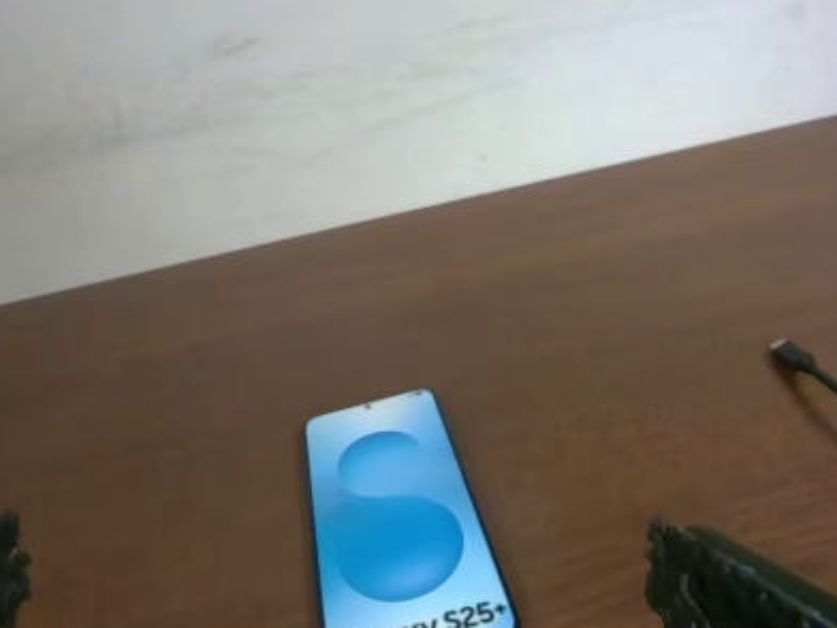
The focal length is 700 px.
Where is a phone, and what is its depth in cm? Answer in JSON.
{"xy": [419, 611], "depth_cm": 27.3}
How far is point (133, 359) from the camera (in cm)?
50.1
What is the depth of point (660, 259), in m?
0.461
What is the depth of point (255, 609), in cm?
29.4
